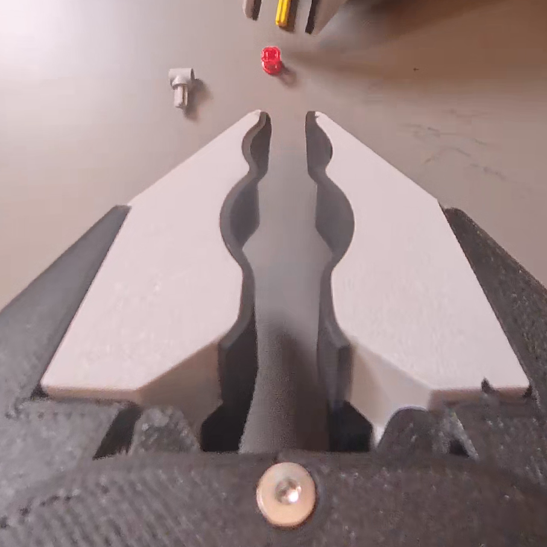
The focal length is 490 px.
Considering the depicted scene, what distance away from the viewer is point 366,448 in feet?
0.517

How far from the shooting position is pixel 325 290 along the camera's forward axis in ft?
0.265

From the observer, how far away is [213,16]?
0.575 ft

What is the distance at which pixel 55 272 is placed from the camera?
8.4 centimetres

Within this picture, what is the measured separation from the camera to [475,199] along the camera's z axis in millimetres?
163

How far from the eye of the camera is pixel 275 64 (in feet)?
0.538

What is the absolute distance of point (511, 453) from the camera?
2.47 inches
